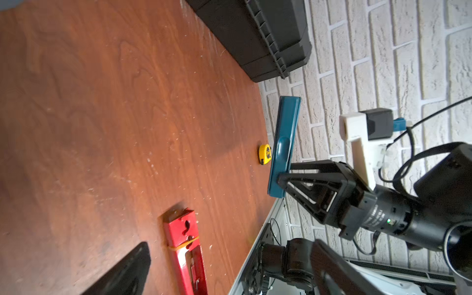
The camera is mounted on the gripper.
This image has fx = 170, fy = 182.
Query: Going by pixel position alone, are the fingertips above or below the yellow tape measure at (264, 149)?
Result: The fingertips appear below the yellow tape measure at (264, 149) in the photo.
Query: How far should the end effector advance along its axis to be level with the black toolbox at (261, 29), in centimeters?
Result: 35.6 centimeters forward.
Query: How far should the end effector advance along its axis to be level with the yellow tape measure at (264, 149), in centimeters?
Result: 39.5 centimeters forward.
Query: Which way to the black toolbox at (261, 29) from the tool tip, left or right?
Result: Hmm, right.
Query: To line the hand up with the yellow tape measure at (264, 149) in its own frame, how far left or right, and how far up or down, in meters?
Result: Go 0.098 meters right and 0.136 meters down.
